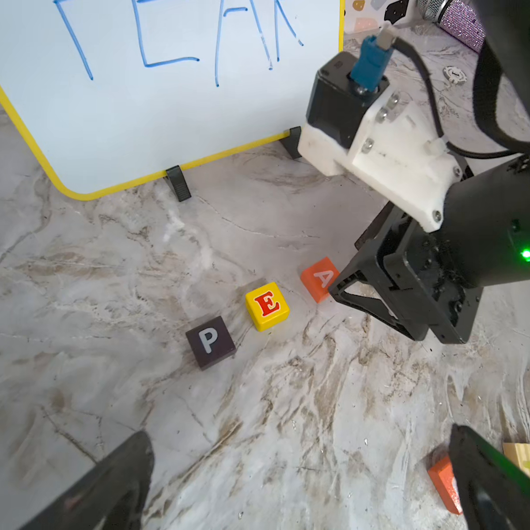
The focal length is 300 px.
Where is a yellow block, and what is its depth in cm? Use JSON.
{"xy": [266, 304], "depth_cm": 24.9}
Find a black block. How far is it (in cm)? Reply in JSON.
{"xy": [210, 339], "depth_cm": 23.3}
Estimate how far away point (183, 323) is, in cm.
25.0
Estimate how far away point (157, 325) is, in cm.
24.5
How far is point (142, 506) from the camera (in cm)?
8.8
